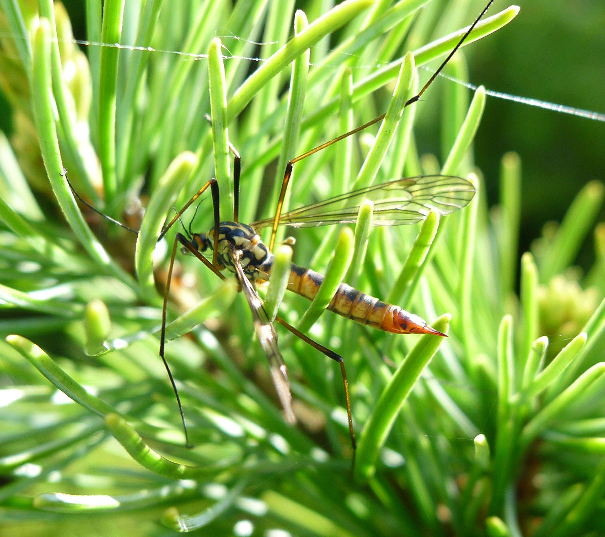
**depth of the crane fly at pixel (308, 282)
Use cm. Roughly is fine. Tell me briefly.**
Looks like 5 cm.

**depth of point (601, 351)
Use cm. Roughly is fine. Tell me briefly.**
Looks like 5 cm.

**depth of point (380, 290)
Use cm. Roughly is fine. Tell me briefly.**
Looks like 5 cm.

**depth of point (424, 189)
Use cm. Roughly is fine. Tell me briefly.**
Looks like 5 cm.

**depth of point (415, 448)
Use cm. Roughly is fine. Tell me briefly.**
Looks like 5 cm.

